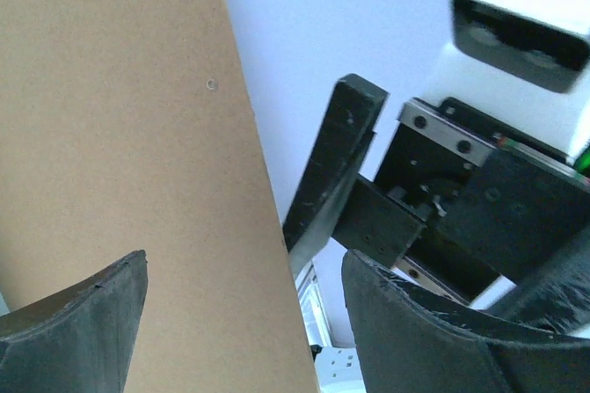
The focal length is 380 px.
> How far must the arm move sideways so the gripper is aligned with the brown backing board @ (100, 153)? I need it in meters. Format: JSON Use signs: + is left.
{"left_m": 0.073}
